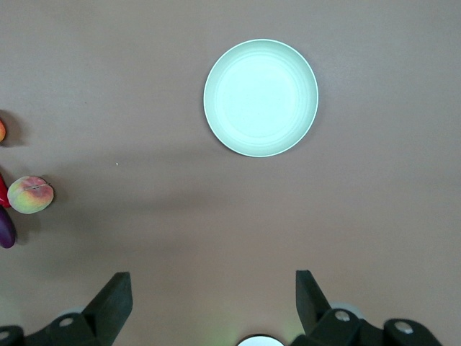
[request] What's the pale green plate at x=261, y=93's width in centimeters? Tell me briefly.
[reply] About 22.1 centimeters.
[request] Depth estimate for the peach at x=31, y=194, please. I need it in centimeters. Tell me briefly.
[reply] It's roughly 56.6 centimeters from the lens.
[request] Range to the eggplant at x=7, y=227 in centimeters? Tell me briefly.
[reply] 62.5 centimeters from the camera.
